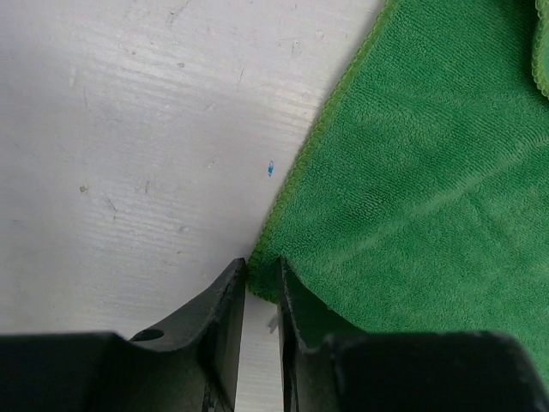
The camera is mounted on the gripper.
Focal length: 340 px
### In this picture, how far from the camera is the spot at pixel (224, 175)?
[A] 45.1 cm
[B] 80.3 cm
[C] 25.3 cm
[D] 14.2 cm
D

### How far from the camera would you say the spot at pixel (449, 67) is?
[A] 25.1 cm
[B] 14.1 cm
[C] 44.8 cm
B

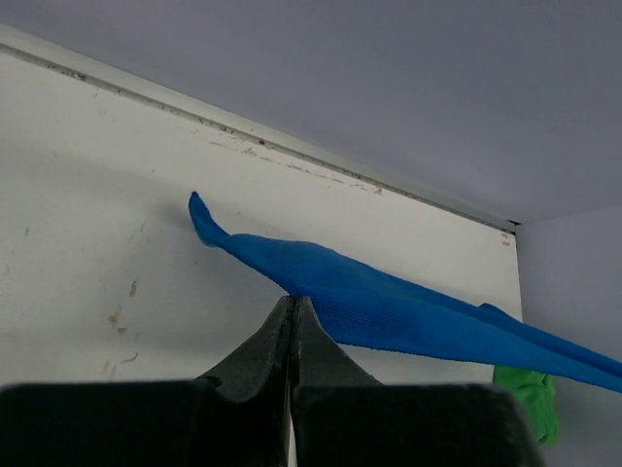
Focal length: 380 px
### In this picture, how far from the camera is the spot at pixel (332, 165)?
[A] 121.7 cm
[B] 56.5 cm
B

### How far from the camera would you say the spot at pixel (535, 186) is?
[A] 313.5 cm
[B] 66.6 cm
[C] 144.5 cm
B

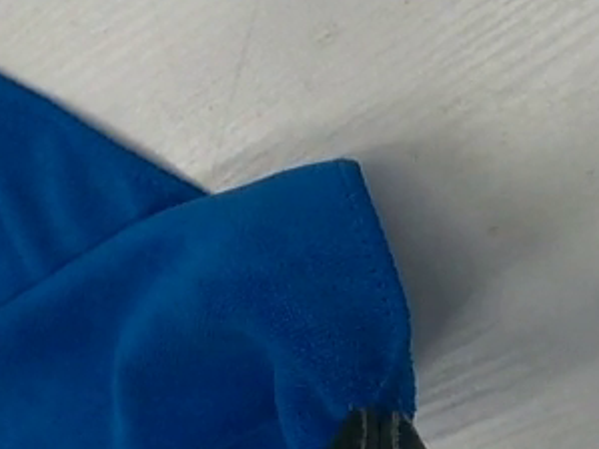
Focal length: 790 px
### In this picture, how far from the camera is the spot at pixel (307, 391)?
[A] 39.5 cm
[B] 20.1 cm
B

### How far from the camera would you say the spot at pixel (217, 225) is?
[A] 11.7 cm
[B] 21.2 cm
B

